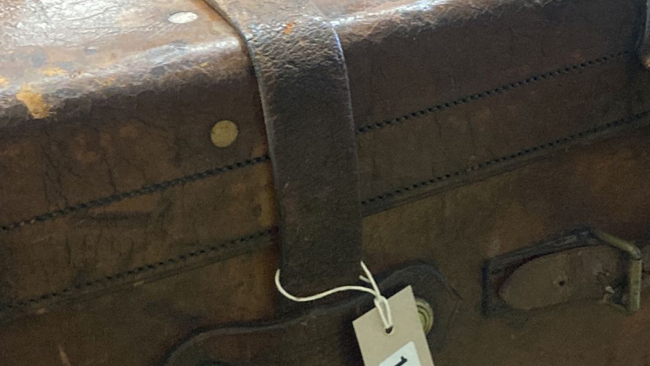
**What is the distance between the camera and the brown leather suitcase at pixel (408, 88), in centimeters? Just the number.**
74

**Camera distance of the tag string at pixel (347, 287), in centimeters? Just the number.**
75

